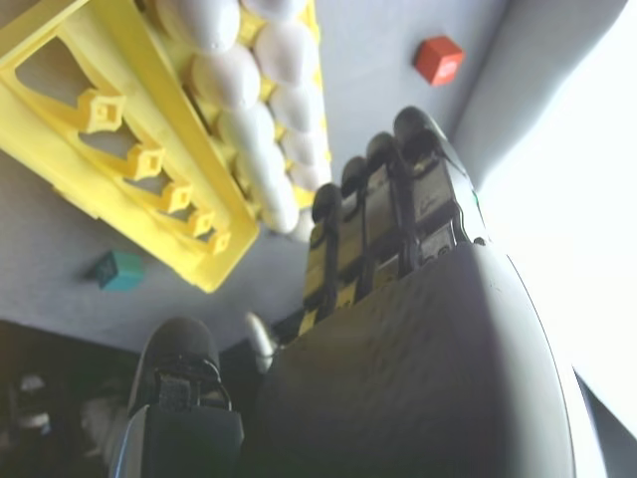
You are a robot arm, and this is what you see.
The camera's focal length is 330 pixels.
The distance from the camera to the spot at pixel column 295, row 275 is 24.7 inches.
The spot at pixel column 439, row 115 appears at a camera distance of 19.3 inches.
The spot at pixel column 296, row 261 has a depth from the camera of 22.8 inches.
